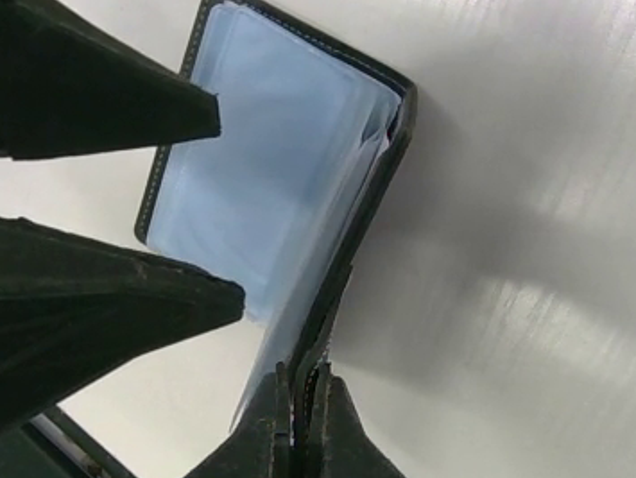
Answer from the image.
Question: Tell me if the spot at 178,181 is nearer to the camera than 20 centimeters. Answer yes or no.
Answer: no

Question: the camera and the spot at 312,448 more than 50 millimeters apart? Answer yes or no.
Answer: yes

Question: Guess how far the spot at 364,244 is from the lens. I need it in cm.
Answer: 23.1 centimeters

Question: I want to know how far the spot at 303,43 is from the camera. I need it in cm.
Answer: 22.6 centimeters

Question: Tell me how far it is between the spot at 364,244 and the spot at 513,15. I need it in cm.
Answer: 8.2 centimeters

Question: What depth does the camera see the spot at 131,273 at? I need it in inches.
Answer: 5.8 inches

